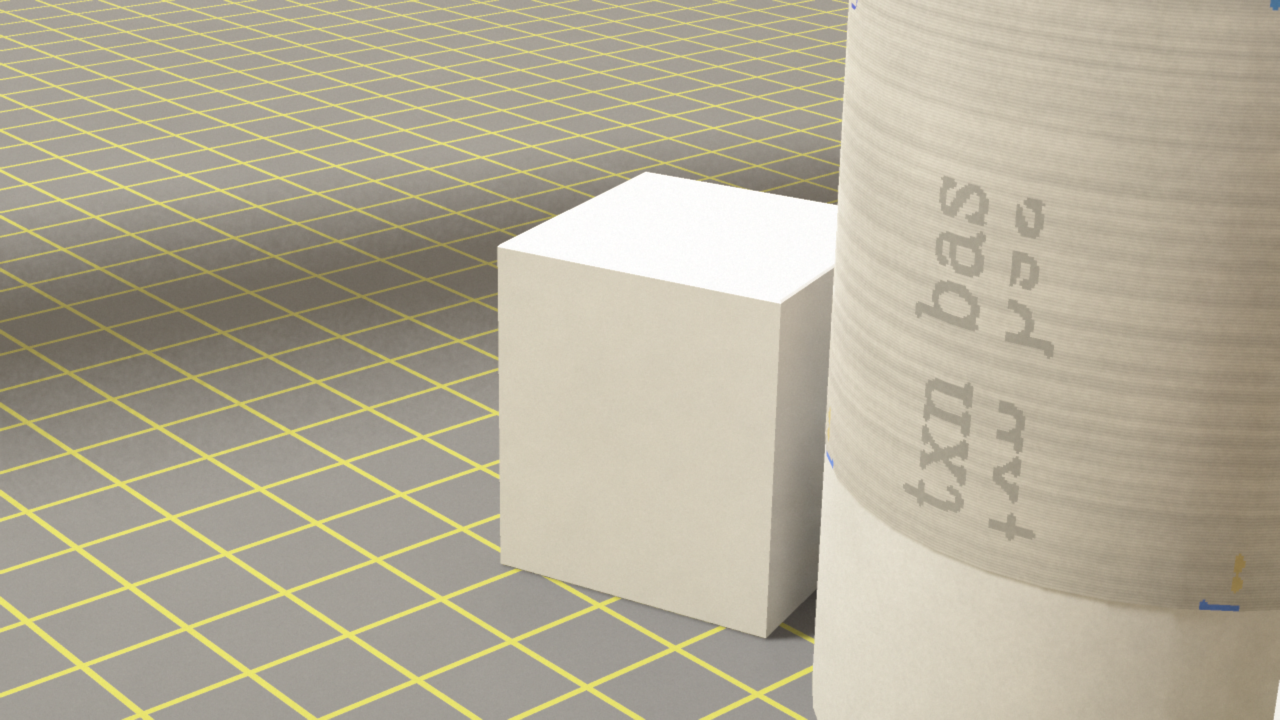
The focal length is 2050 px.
Guess how far the block seen at 669,398 is from the lens. Give it in centimetres.
Answer:
31.0 cm
Please tell me the depth of point 641,451 as seen from the camera. Give it in centimetres.
Answer:
31.5 cm
I'd like the distance from the camera to point 551,265. Give it in centimetres.
Answer:
31.2 cm
